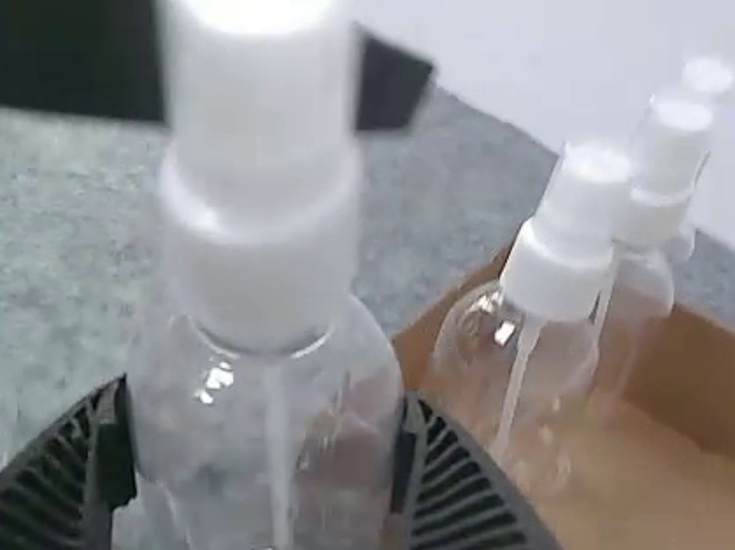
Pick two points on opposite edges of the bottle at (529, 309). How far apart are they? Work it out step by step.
Physical size ≈ 3.2 cm
Edges: (466, 293), (592, 325)
Apparent size = sqrt((592 - 466)^2 + (325 - 293)^2) = 130 px
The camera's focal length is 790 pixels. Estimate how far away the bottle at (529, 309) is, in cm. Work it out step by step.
Distance = focal length * physical size / apparent size = 790 * 3.2 / 130 = 19.4 cm
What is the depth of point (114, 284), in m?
0.329
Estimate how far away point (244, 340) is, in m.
0.102
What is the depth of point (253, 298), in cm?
9.6
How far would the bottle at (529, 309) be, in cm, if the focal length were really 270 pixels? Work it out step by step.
Distance = focal length * physical size / apparent size = 270 * 3.2 / 130 = 6.6 cm
